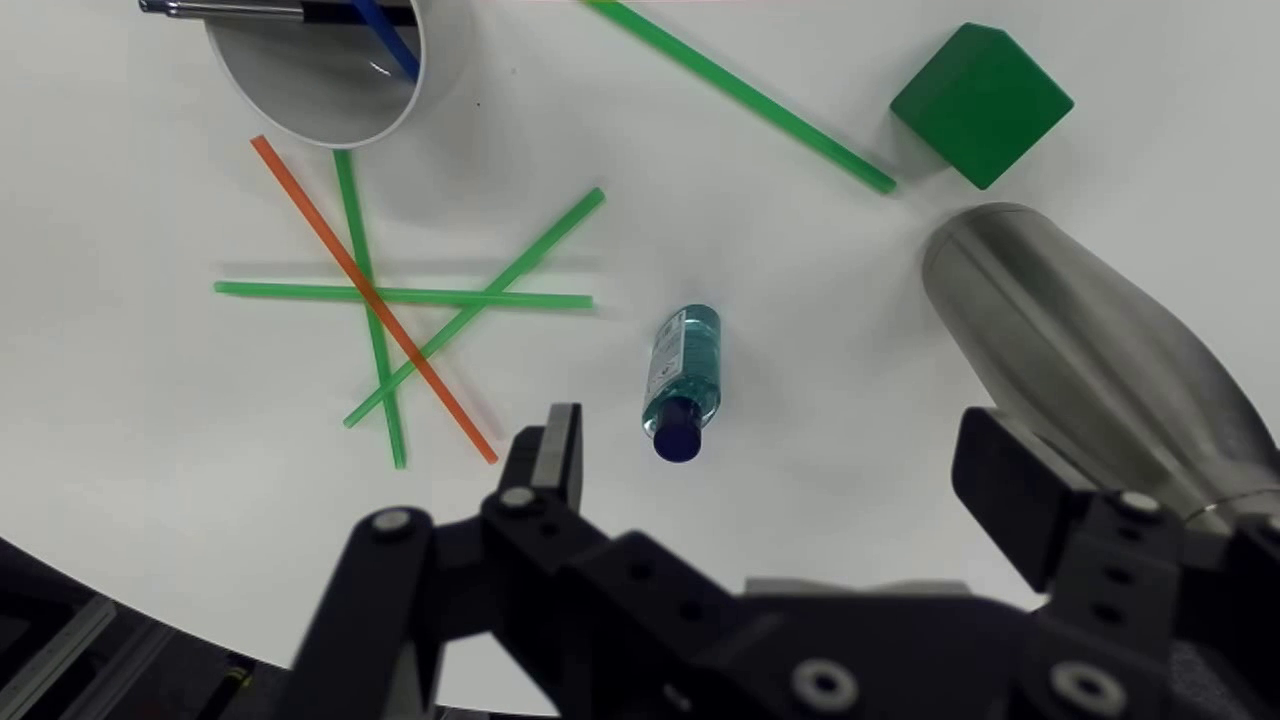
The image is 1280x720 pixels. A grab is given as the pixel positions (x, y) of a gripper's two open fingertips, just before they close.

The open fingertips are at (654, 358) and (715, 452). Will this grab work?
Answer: Yes

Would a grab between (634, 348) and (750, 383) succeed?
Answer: No

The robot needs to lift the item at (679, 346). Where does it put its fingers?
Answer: [[626, 404], [724, 403]]

